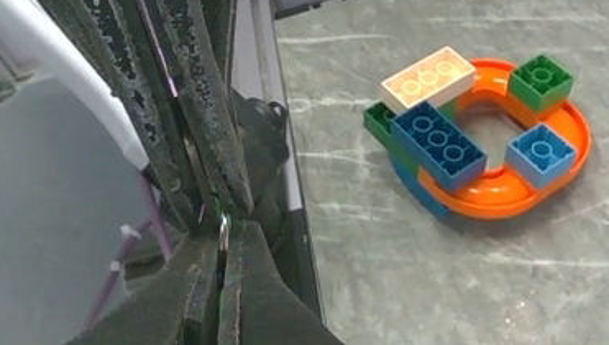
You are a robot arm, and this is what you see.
### Any idea how far point (463, 79) is from point (399, 68)? (Unit: centimeters) Reply in plain English.
The estimated distance from point (399, 68) to point (463, 79) is 10.7 centimeters.

### Range to point (399, 68)? (Unit: centimeters) Reply in plain English.
Relative to the camera, point (399, 68) sits at a depth of 62.8 centimeters.

### distance camera point (483, 78)
(Unit: centimeters) Reply in plain English.
Seen from the camera, point (483, 78) lies at a depth of 55.7 centimeters.

### Guess how far point (130, 232) is from the lens. (Unit: centimeters) Reply in plain English.
From the lens, point (130, 232) is about 57.8 centimeters away.

### What is the Euclidean distance between point (130, 232) and point (350, 99)? (Unit: centimeters) Reply in plain English.
The direct distance between point (130, 232) and point (350, 99) works out to 21.8 centimeters.

### How much distance separates the camera from point (463, 79)? (Unit: centimeters) Reply in plain English.
The estimated depth of point (463, 79) from the camera is 52.9 centimeters.

